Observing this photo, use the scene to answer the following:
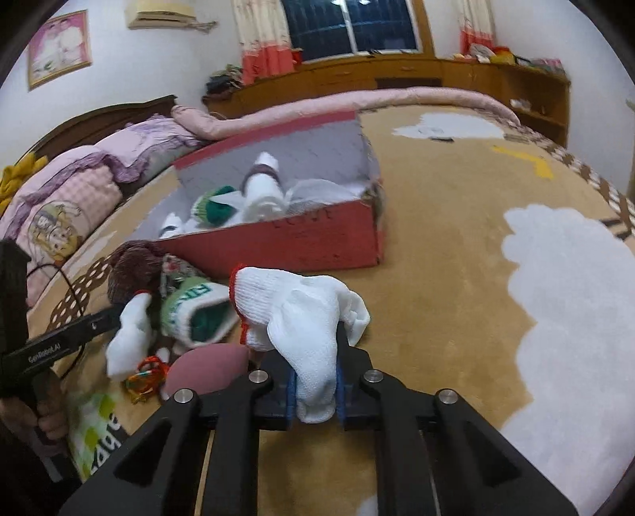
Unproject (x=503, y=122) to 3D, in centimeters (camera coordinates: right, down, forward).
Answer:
(55.1, -42.9, 47.0)

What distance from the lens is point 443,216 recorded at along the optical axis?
0.635ft

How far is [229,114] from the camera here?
2.025 metres

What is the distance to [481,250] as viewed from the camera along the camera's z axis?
0.505ft

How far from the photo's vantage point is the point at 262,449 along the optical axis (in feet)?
0.308

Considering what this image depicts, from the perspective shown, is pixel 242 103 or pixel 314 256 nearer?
pixel 314 256

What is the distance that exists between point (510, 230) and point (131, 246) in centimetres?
32.7

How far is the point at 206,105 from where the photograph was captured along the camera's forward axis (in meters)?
1.973

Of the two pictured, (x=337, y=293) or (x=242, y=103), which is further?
(x=242, y=103)

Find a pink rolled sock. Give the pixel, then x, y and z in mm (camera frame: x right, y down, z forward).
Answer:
(206, 364), at (-55, 49, 106)

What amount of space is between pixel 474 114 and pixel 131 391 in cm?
97.8

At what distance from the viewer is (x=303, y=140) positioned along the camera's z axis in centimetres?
26.1

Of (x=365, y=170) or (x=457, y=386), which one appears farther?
(x=365, y=170)

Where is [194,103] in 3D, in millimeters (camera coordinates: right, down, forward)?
(-1237, -1636, 1817)

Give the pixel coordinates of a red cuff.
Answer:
(232,285)

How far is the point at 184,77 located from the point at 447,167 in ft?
8.628

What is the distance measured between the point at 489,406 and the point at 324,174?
28.7cm

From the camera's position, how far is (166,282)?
16.4cm

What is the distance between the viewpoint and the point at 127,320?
13.8cm

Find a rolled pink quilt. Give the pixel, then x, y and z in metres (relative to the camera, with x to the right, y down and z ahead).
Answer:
[357, 103], at (0.156, -0.635, 0.793)
